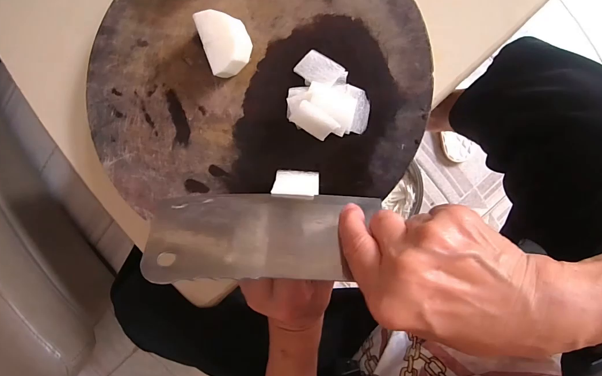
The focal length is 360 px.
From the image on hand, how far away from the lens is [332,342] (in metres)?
0.401

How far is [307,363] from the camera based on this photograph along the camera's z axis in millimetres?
305

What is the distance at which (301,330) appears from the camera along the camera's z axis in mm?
301

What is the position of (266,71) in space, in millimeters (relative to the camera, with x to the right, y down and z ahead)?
(-27, -94, 272)

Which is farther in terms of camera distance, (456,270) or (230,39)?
(230,39)

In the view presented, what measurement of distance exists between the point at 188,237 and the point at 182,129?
10.7 cm

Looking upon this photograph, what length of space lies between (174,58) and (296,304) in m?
0.226

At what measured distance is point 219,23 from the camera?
9.29 inches

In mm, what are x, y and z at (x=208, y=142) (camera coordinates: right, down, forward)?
(-76, -39, 286)

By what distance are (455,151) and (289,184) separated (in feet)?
1.922

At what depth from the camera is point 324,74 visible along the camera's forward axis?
0.849ft

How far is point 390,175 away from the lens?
0.890 feet

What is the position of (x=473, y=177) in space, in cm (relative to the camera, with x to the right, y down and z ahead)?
(39.2, -3.1, 74.0)

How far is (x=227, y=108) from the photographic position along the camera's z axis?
10.97 inches

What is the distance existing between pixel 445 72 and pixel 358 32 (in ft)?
0.298

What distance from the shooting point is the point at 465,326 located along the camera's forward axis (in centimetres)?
15.7

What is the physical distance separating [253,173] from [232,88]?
72mm

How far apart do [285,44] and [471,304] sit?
0.743 ft

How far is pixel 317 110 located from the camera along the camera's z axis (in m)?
0.248
